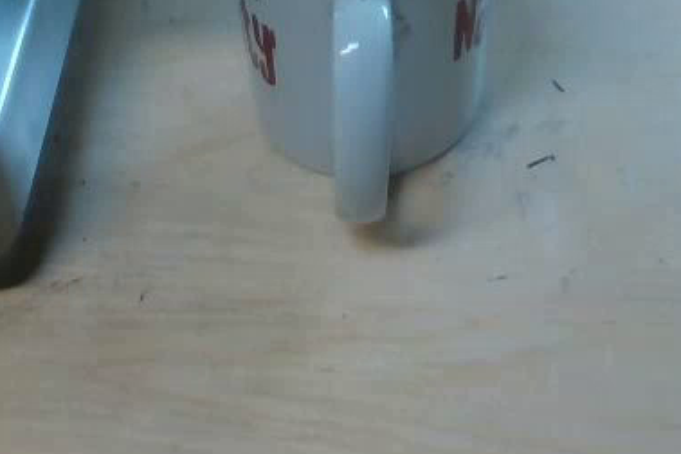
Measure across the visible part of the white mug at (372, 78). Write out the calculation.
Actual span ≈ 7.6 cm
Endpoints: (253, 78), (483, 78)
Span in pixels = 483 - 253 = 230 px
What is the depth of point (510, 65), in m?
0.399
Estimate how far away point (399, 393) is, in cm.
32.8
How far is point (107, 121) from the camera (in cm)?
41.1
